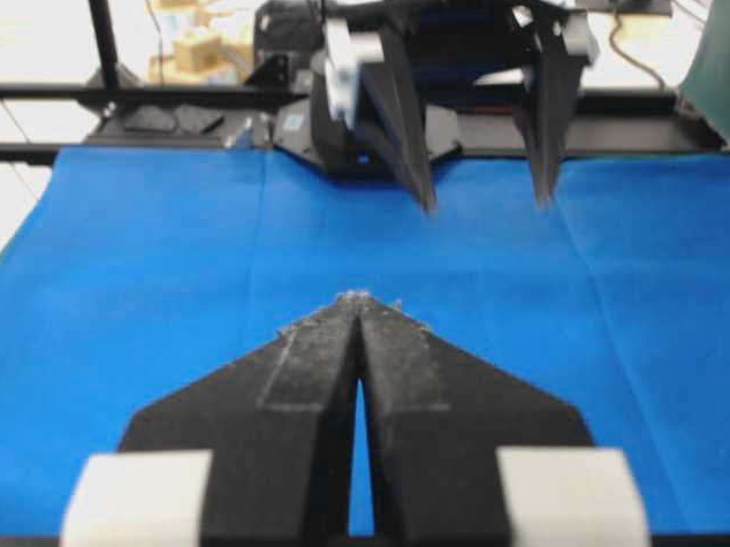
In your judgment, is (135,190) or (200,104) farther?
(200,104)

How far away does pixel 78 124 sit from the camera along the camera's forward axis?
88.2 cm

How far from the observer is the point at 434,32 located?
0.348 meters

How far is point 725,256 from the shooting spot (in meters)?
0.686

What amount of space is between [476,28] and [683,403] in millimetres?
323

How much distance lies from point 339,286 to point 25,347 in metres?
0.243

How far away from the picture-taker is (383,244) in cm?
67.6

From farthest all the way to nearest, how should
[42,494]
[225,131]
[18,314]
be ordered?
[225,131] > [18,314] > [42,494]

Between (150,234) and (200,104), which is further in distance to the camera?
(200,104)

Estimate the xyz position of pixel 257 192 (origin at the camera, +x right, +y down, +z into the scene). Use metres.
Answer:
(-0.107, -0.080, 0.743)

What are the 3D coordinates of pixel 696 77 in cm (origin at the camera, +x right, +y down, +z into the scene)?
(41.4, -24.5, 94.0)

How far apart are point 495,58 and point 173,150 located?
539mm

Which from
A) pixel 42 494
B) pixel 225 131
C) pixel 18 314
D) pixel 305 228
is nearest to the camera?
pixel 42 494

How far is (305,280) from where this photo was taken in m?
0.625

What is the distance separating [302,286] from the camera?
0.619 metres

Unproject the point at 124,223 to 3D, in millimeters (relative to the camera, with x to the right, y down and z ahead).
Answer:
(-221, -45, 687)

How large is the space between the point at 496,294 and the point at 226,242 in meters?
0.242

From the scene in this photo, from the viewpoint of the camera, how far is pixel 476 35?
348mm

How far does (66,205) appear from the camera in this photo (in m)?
0.710

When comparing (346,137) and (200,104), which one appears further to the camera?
(200,104)

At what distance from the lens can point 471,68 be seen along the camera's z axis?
34.9 cm

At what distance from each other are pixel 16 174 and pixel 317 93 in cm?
34.3

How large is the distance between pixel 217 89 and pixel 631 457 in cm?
67.6
